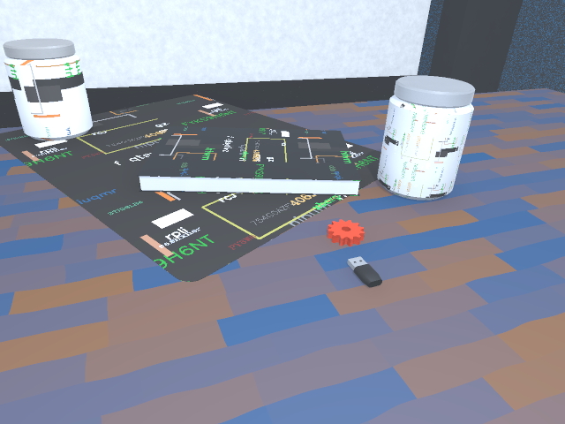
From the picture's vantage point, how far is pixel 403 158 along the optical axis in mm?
422

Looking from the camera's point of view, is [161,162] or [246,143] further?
[246,143]

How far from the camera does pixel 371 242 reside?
0.37 m

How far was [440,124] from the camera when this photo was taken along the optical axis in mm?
394

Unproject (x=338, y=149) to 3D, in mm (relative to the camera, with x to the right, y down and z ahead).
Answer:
(69, -76, 509)

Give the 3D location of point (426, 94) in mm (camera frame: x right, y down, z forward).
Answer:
(135, -109, 388)

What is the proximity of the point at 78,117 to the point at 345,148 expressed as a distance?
0.36 m

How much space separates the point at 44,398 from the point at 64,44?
0.45 meters

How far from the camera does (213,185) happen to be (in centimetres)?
43.6

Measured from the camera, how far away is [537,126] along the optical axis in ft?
2.24

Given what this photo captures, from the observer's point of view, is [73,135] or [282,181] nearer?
[282,181]

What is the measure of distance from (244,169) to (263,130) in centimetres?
13.1

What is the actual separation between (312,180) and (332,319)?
0.18 meters

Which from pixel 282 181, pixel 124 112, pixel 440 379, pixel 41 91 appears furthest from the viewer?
pixel 124 112

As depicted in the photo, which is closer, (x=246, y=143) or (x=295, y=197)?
(x=295, y=197)

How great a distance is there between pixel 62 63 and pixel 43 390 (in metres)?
0.43

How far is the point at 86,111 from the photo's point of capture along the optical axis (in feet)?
1.87

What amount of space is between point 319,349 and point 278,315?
0.04 meters

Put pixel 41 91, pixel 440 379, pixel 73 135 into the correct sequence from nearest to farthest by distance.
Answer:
pixel 440 379, pixel 41 91, pixel 73 135

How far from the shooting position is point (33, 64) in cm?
50.1

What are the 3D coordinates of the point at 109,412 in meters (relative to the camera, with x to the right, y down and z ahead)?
(-0.091, 0.106, 0.219)

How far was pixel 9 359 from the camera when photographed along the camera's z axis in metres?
0.25

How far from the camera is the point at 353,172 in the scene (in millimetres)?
451
